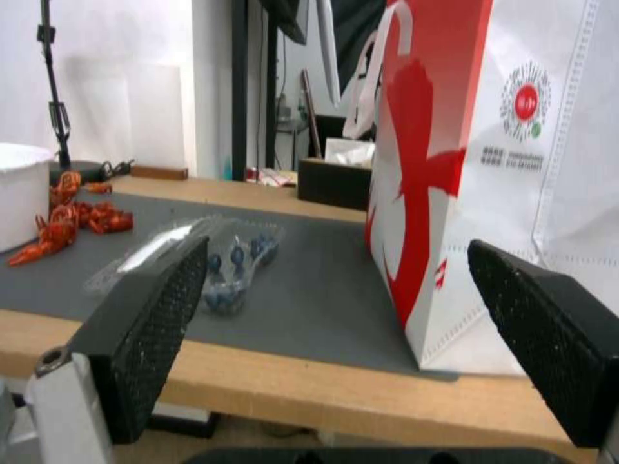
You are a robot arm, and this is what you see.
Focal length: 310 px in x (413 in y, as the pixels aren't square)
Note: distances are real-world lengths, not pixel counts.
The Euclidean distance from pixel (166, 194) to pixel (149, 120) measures 8.5 in.
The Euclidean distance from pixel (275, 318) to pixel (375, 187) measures 7.8 in.
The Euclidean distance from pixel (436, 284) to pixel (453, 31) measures 6.3 in.
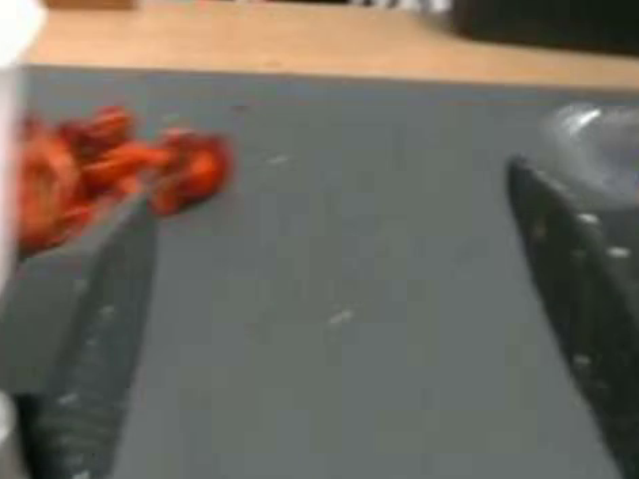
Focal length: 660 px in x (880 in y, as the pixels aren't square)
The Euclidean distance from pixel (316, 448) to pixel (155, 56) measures 15.1 in.
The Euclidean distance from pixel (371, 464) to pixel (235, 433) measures 1.9 in.
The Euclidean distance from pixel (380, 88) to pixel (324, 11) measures 8.6 in.
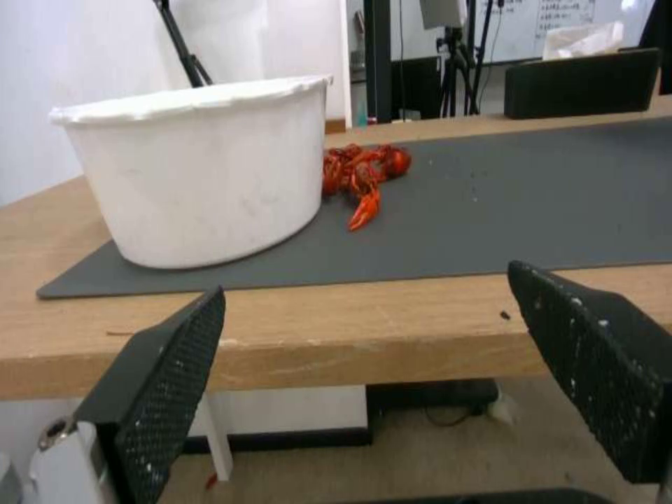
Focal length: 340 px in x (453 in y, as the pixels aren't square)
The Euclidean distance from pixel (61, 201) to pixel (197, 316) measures 20.3 in.
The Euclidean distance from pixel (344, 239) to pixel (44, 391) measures 8.0 in.
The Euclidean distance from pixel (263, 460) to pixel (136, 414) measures 44.3 in.
